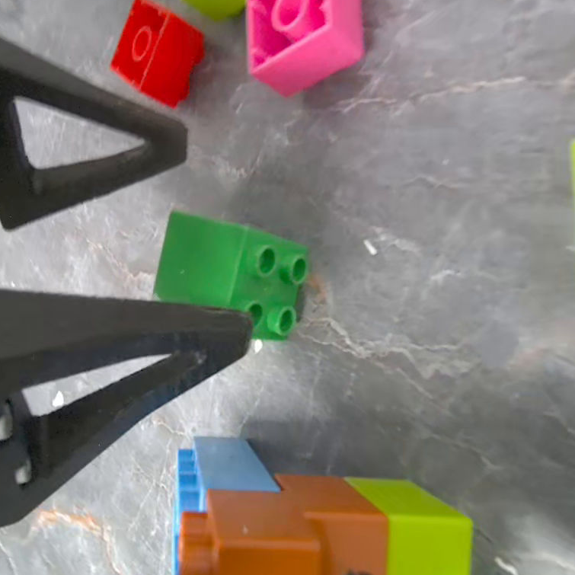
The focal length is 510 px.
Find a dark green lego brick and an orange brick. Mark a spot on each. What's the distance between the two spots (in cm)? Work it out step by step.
Dark green lego brick: pixel (229, 265), depth ≈ 15.4 cm
Orange brick: pixel (351, 525), depth ≈ 10.8 cm
Gap in the image plane ≈ 6.1 cm
Depth gap = 15.4 − 10.8 = 4.6 cm
Total distance = √(gap in the image plane² + depth gap²) = √(6.1² + 4.6²) = 7.6 cm
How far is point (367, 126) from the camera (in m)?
0.16
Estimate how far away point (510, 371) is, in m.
0.13
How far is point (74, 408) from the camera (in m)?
0.14
